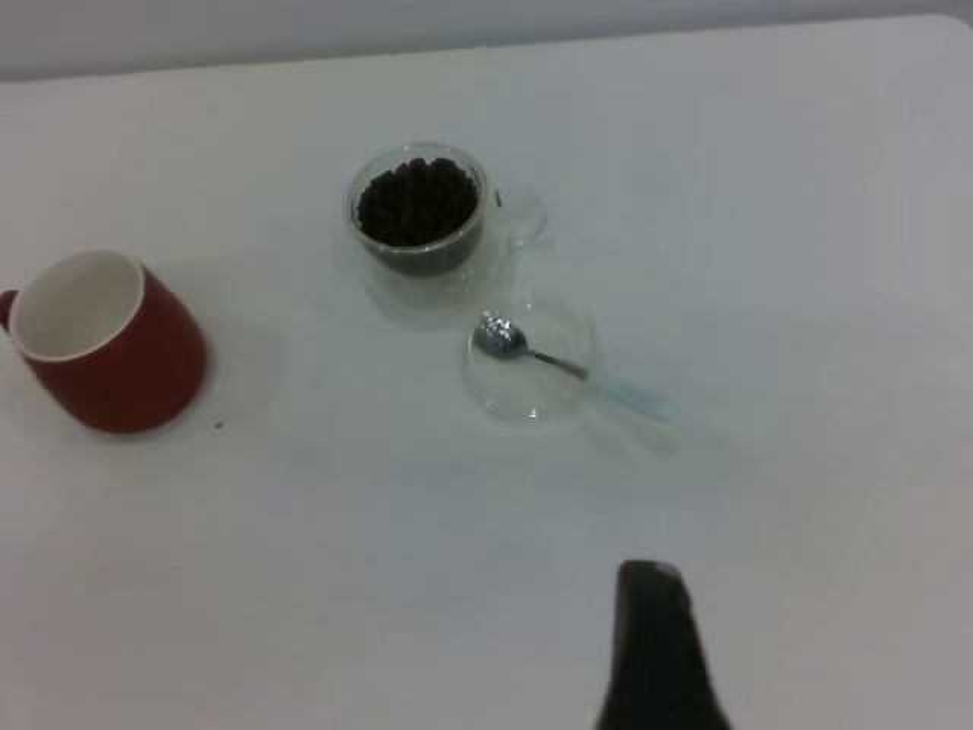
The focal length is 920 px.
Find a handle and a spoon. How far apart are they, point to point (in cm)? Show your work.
Handle: at (627, 394), depth ~ 54.2 cm
Spoon: at (497, 338), depth ~ 57.3 cm
Gap in the image plane ~ 8.3 cm
Depth gap = 57.3 - 54.2 = 3.1 cm
Distance = sqrt(gap in the image plane**2 + depth gap**2) = sqrt(8.3**2 + 3.1**2) = 8.9 cm
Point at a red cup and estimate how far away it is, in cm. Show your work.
Position in the image: (107, 338)
Edge pixels: (56, 264), (166, 422)
Apparent size = sqrt((166 - 56)**2 + (422 - 264)**2) = 193 px
Real size ~ 11.2 cm
Depth = focal length * real size / apparent size = 920 * 11.2 / 193 = 53.4 cm
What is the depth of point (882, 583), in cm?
47.2
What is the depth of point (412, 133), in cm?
67.6
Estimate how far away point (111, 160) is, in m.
0.698
